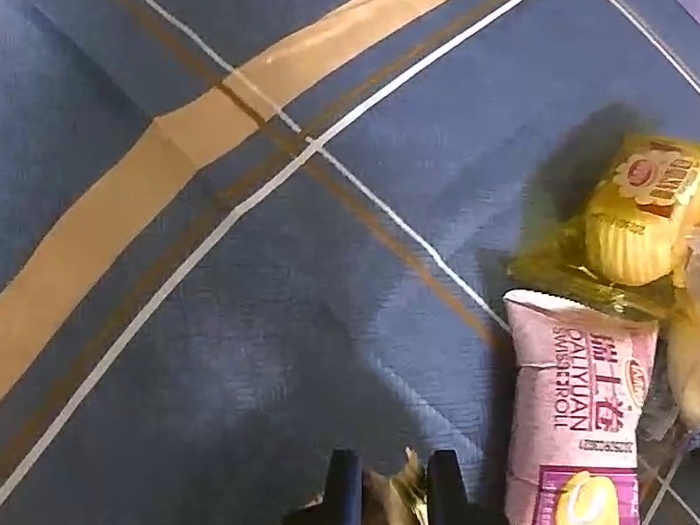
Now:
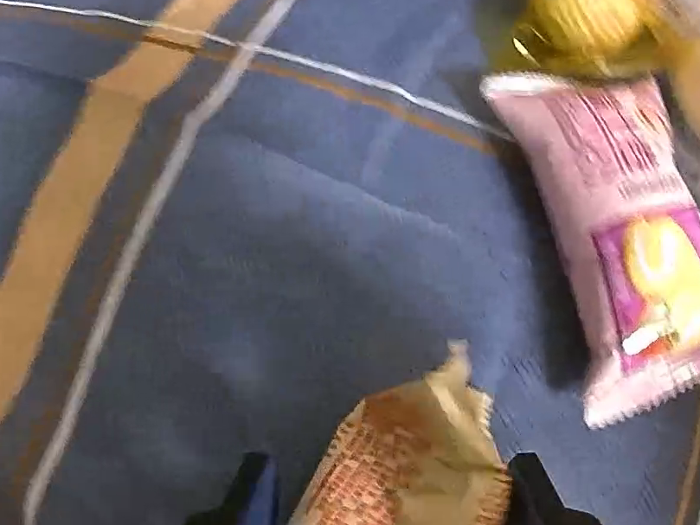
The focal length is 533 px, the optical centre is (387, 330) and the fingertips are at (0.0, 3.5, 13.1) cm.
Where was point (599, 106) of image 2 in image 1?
[597, 352]
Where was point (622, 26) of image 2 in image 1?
[654, 272]
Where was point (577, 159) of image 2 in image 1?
[557, 398]
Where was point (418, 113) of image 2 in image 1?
[440, 280]
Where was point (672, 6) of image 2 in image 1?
out of view
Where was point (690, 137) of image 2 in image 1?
[663, 383]
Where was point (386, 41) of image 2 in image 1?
[439, 191]
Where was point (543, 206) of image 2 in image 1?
[513, 417]
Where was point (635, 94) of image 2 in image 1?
[633, 347]
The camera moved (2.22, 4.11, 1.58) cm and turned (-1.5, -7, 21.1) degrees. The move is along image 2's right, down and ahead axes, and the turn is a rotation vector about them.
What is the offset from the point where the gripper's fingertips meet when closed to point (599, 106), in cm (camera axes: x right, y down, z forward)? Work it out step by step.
Same point in image 1: (597, 352)
Lens distortion: too large to triangulate
Estimated depth ≈ 13.9 cm
Right of the camera ≈ 6.3 cm
Down from the camera ≈ -6.6 cm
From the fingertips = (right, down, depth) − fingertips = (6.3, -6.6, 13.9) − (0.0, 3.5, 13.1) = (6.3, -10.1, 0.8) cm
Would the fingertips close on that exact spot? no
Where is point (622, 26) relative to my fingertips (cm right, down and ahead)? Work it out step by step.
Same point in image 1: (654, 272)
Lens distortion: too large to triangulate
Estimated depth ≈ 14.8 cm
Right of the camera ≈ 8.1 cm
Down from the camera ≈ -10.4 cm
From the fingertips = (right, down, depth) − fingertips = (8.1, -10.4, 14.8) − (0.0, 3.5, 13.1) = (8.1, -13.9, 1.7) cm
Would the fingertips close on that exact spot? no
